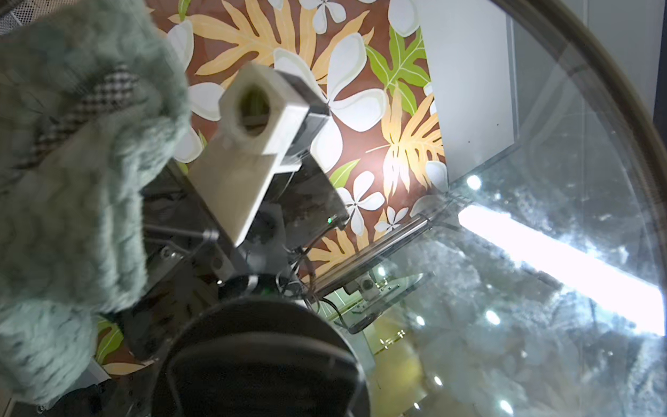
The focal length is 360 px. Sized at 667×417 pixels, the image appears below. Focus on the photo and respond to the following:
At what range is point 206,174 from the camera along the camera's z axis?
19.0 centimetres

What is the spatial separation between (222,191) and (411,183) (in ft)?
2.533

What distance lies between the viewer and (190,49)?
598mm

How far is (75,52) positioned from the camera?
98 mm

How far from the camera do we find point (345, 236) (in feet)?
2.905

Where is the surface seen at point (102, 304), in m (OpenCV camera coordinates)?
(-0.073, 0.029, 0.101)

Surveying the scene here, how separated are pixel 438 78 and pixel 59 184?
85.7cm

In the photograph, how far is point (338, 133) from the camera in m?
0.782

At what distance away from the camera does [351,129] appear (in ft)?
2.602

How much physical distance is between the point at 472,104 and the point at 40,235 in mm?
952

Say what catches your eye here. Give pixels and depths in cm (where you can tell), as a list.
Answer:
- lid (533, 283)
- cloth (67, 226): 9.4 cm

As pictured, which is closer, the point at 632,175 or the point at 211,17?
the point at 632,175

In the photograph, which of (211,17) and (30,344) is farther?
(211,17)

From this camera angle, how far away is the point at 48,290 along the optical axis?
9.9 cm

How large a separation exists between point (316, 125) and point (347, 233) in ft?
2.330

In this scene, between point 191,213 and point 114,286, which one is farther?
point 191,213

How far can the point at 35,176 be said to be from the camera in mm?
94

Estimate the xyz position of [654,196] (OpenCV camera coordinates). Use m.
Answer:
(0.106, -0.004, 0.145)
